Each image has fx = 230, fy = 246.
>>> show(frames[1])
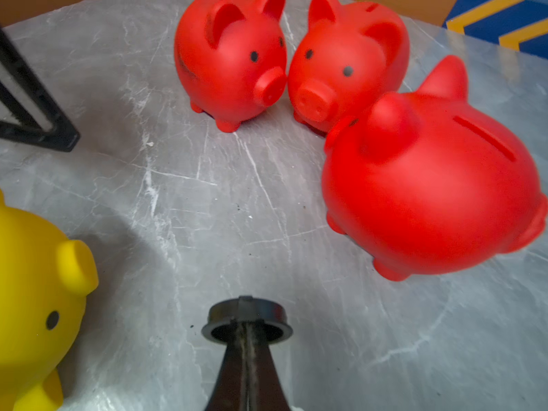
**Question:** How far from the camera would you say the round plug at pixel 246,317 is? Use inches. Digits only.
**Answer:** 3.3

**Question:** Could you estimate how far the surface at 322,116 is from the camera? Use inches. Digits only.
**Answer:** 8.4

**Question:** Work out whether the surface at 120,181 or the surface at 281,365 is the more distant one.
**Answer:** surface at 120,181

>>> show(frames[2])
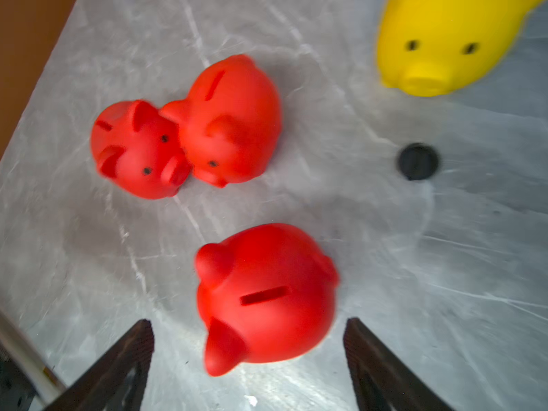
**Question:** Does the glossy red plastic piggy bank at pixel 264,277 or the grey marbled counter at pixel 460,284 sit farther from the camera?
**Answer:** grey marbled counter

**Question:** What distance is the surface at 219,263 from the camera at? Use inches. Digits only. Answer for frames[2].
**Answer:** 6.3

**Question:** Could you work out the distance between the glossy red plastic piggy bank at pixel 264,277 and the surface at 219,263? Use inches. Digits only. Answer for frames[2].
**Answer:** 1.3

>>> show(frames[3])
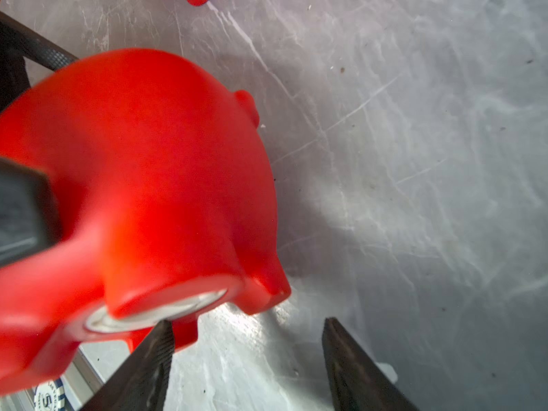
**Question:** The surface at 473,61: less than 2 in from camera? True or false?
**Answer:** false

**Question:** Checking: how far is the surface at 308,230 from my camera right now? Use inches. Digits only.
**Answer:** 4.9

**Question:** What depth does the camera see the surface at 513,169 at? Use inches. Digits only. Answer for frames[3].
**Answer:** 4.0

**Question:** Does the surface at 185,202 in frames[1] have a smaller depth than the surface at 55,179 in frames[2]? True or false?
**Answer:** true

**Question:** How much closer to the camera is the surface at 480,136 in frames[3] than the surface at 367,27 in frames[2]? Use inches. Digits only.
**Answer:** 7.2

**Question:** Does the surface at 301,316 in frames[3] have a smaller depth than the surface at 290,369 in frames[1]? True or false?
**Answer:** true

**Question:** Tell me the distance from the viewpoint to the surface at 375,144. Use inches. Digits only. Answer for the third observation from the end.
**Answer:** 5.1

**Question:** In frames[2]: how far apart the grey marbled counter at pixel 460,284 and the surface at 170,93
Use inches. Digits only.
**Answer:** 16.3

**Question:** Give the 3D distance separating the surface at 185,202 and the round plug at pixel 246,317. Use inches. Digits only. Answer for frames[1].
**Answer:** 5.8

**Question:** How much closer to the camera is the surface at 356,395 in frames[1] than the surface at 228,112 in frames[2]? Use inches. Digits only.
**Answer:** 1.6

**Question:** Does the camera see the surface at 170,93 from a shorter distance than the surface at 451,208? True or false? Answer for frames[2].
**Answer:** false

